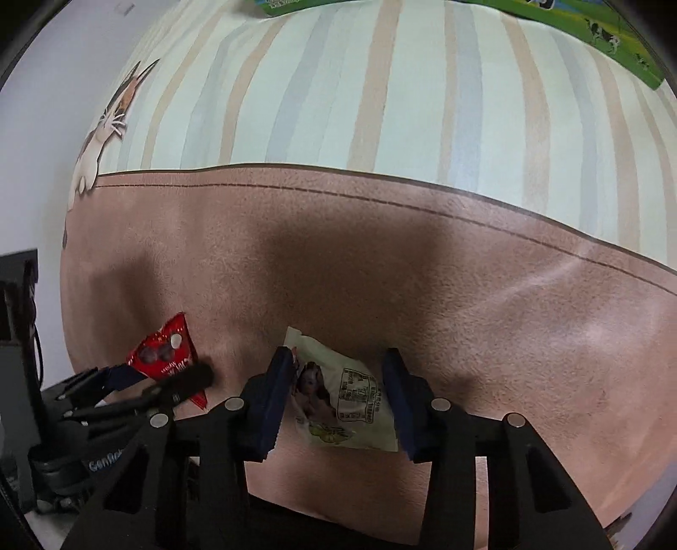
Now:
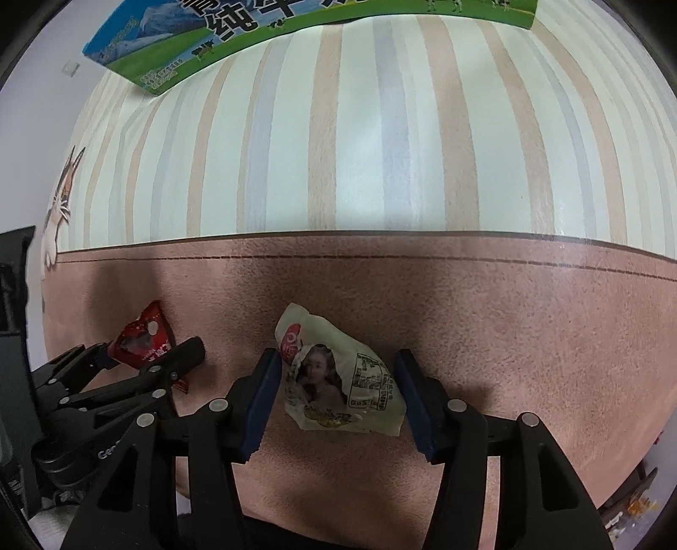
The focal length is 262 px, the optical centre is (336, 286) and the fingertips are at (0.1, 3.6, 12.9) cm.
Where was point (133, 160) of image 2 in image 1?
[245, 69]
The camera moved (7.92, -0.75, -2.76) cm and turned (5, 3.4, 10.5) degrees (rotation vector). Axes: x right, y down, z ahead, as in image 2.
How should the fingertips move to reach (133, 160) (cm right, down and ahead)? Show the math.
Same point in image 1: (245, 69)
Lens distortion: too large to triangulate
Depth: about 14.8 cm
Right of the camera: about -16.7 cm
Down from the camera: about -10.4 cm
Offset = (right, down, depth) - fingertips = (-16.7, -10.4, 14.8) - (0.1, 3.6, 12.9) = (-16.8, -14.0, 1.9) cm
Between the fingers? no
